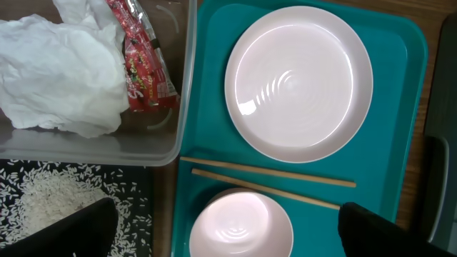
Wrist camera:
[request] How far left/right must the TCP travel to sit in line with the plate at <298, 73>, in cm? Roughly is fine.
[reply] Best guess: 9 centimetres to the right.
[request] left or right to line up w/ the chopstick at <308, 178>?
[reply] Right!
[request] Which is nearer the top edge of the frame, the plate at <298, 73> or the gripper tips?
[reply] The plate at <298, 73> is nearer the top of the frame than the gripper tips.
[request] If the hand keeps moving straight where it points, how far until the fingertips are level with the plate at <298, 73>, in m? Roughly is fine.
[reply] Roughly 0.23 metres ahead of the tips.
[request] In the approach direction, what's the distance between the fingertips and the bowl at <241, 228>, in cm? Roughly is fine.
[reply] The bowl at <241, 228> is 15 centimetres ahead.
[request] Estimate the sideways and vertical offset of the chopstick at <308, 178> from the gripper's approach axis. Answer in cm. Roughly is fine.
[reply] Go 11 centimetres to the right and 13 centimetres down.
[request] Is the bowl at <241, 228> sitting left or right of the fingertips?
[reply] Easy: right.
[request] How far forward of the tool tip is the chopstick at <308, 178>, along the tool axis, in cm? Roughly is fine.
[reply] Something like 18 centimetres.
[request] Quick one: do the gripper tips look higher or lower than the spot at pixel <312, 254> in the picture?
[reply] The gripper tips are higher in the picture.
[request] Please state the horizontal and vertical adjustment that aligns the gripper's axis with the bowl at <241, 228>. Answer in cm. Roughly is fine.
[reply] The sideways and vertical offset from the gripper's axis to the bowl at <241, 228> is 2 centimetres to the right and 18 centimetres down.
